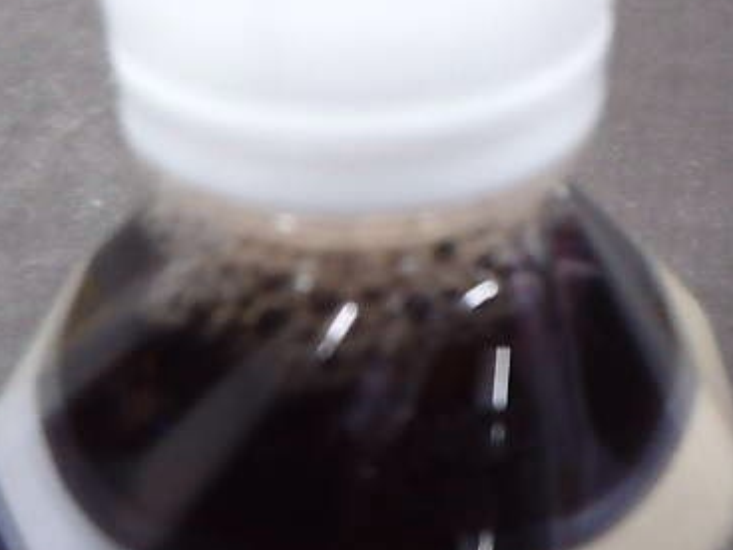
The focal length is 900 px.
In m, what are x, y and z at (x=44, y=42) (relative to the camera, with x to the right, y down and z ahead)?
(-0.164, -0.118, 0.453)

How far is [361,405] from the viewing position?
0.542 feet

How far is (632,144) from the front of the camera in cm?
36.8

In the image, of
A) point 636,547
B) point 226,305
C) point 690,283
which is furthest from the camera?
point 690,283

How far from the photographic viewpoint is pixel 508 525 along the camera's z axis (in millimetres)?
173

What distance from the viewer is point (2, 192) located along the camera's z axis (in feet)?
1.213

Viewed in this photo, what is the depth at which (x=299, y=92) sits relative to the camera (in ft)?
0.526

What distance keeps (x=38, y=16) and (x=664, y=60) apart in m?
0.319

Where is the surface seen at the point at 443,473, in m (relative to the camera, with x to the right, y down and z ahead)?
(0.016, 0.043, 0.194)

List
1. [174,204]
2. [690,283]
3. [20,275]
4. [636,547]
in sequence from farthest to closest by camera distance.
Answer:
[20,275] → [690,283] → [174,204] → [636,547]

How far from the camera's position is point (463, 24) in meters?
0.212

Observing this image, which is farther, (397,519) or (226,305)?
(397,519)

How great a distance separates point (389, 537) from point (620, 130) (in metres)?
0.273

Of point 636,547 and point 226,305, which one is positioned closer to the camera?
point 636,547

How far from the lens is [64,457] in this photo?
0.091 meters

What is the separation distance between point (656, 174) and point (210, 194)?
0.234 m

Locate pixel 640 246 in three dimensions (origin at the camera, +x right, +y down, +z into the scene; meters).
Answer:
(0.098, -0.010, 0.322)

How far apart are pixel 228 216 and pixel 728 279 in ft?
0.684

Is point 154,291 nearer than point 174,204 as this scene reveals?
Yes

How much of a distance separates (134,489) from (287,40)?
0.077 meters

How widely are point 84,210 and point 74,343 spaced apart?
0.792 ft

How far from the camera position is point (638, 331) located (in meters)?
0.285

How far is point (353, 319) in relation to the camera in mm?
142
